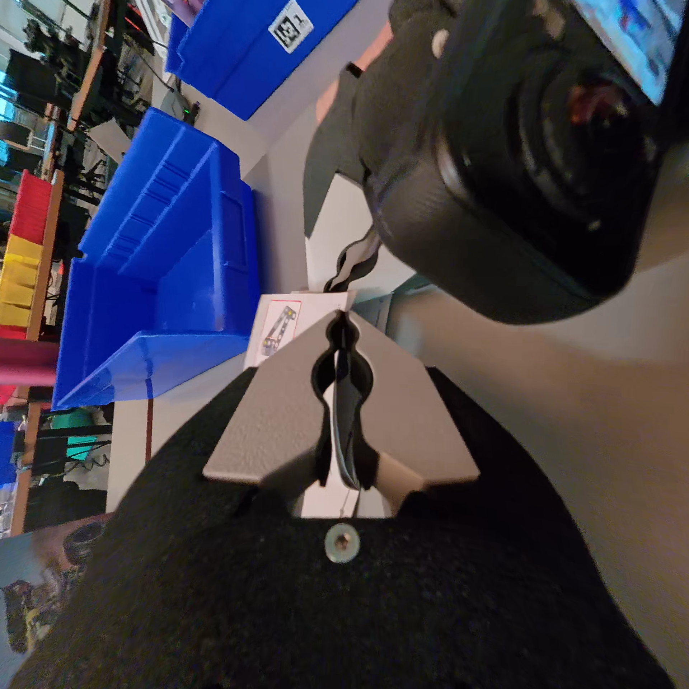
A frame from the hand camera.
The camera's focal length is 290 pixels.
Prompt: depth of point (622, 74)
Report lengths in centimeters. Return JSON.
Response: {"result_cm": 4.4}

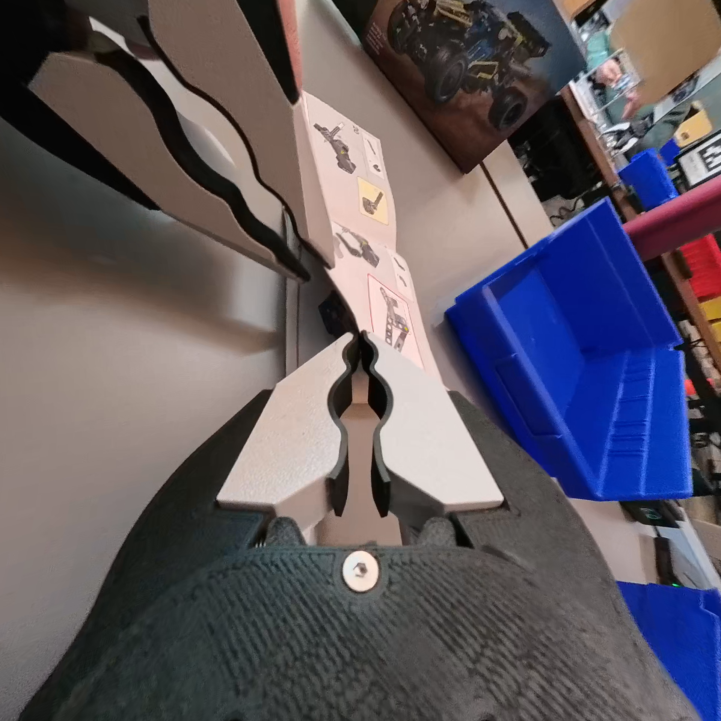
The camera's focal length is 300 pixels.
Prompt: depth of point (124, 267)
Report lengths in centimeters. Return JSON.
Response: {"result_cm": 14.6}

